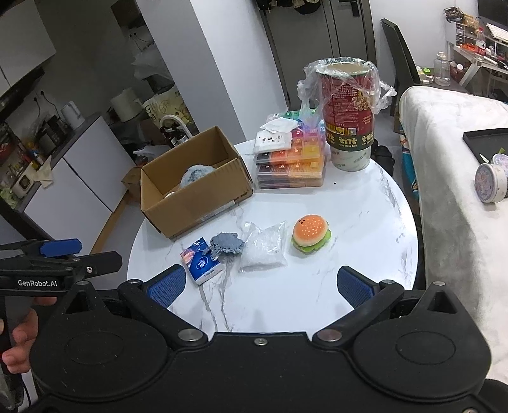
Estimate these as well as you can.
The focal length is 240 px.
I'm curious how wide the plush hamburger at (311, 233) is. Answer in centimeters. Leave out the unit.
6.2

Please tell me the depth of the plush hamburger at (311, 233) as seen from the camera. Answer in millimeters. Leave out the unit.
349

